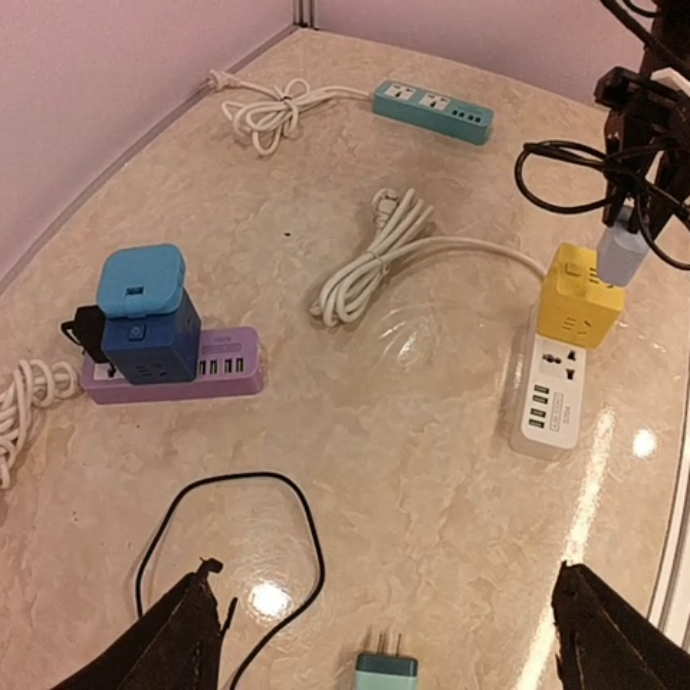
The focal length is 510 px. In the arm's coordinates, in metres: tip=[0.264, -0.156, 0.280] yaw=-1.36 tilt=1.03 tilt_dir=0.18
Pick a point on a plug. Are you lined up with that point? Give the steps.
Plug: pixel (380, 669)
Where the gripper would land if it went straight down: (368, 625)
Gap right in the image ≈ 0.007 m
Gap up in the image ≈ -0.031 m
Image right, in the arm's axes = (cos(yaw), sin(yaw)) = (cos(-1.36), sin(-1.36)) = (0.209, -0.978)
Image up, in the arm's axes = (-sin(yaw), cos(yaw)) = (0.978, 0.209)
Move = gap right * image right + gap up * image up = 0.007 * (0.209, -0.978) + (-0.031) * (0.978, 0.209) = (-0.029, -0.013) m
Target = tip + move = (0.264, -0.156) + (-0.029, -0.013) = (0.235, -0.169) m
Length of the move = sqrt((-0.029)^2 + (-0.013)^2) = 0.032 m
Lined up (within 0.02 m)? 0.032 >= 0.02, so no
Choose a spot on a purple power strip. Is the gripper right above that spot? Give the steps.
Purple power strip: pixel (229, 373)
Where the gripper would land if it went straight down: (368, 625)
Gap right in the image ≈ -0.110 m
Gap up in the image ≈ 0.187 m
Image right, in the arm's axes = (cos(yaw), sin(yaw)) = (cos(-1.36), sin(-1.36)) = (0.209, -0.978)
Image up, in the arm's axes = (-sin(yaw), cos(yaw)) = (0.978, 0.209)
Move = gap right * image right + gap up * image up = -0.110 * (0.209, -0.978) + 0.187 * (0.978, 0.209) = (0.160, 0.147) m
Target = tip + move = (0.264, -0.156) + (0.160, 0.147) = (0.424, -0.009) m
Length of the move = sqrt(0.160^2 + 0.147^2) = 0.217 m
Lined up (within 0.02 m)? 0.217 >= 0.02, so no
